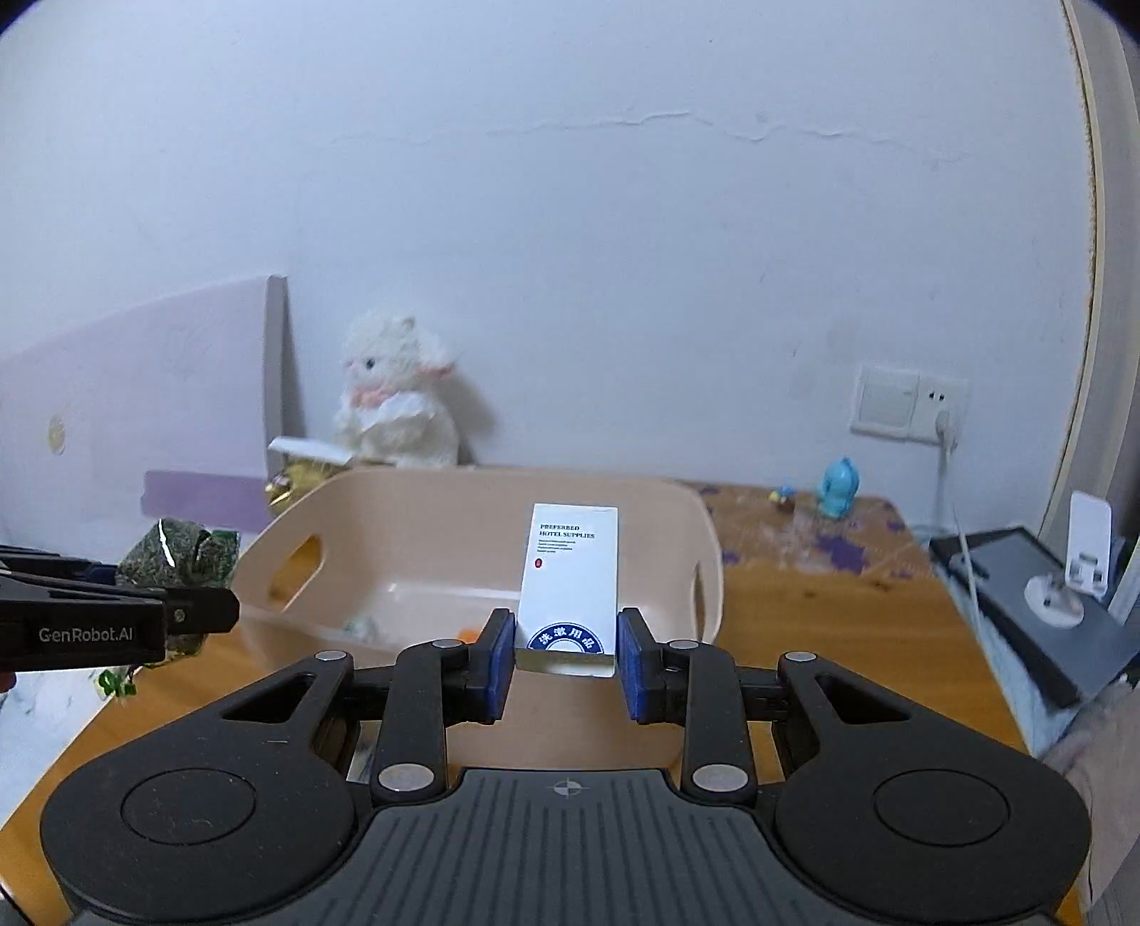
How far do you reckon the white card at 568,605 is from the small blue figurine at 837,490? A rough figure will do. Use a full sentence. A straight line from the white card at 568,605 to the small blue figurine at 837,490 would be 53 centimeters long.
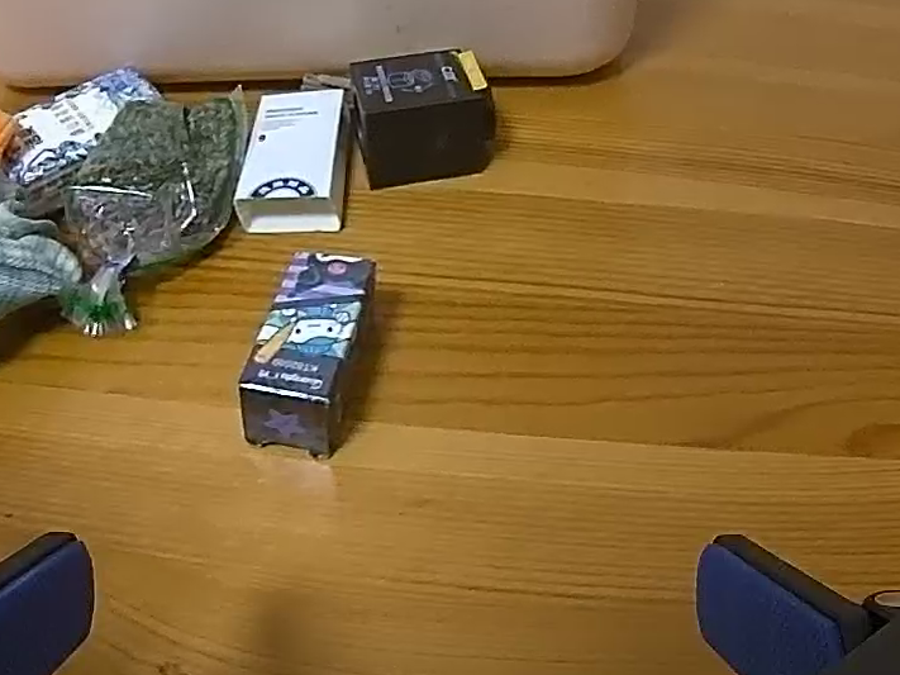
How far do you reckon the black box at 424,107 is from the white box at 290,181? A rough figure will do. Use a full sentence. A straight line from the black box at 424,107 to the white box at 290,181 would be 5 centimeters long.
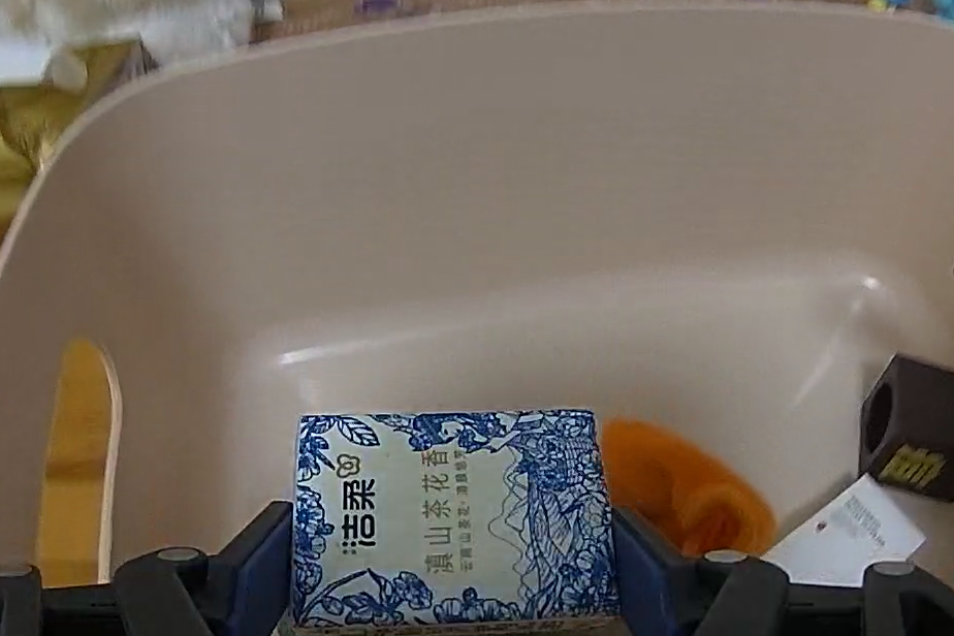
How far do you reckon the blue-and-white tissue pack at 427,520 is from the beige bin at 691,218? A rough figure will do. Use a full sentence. A straight line from the blue-and-white tissue pack at 427,520 to the beige bin at 691,218 would be 17 centimeters long.
